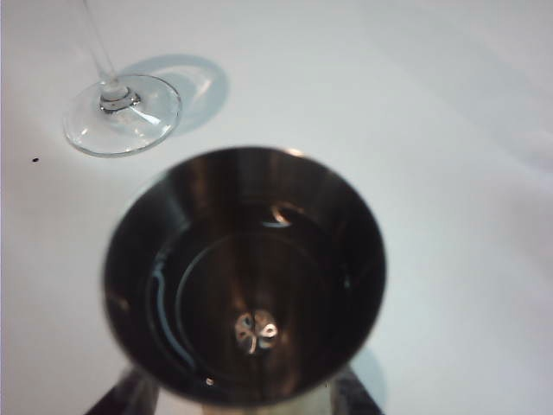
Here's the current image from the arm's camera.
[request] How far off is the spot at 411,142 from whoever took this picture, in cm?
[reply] The spot at 411,142 sits about 24.1 cm away.
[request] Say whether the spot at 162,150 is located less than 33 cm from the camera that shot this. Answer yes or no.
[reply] yes
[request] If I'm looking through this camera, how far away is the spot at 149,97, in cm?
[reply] Roughly 25.9 cm.
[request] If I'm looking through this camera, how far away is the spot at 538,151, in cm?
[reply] The spot at 538,151 sits about 23.6 cm away.
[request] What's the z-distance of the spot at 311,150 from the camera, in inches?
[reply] Somewhere near 9.4 in.
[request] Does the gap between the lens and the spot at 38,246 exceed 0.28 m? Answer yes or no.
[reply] no
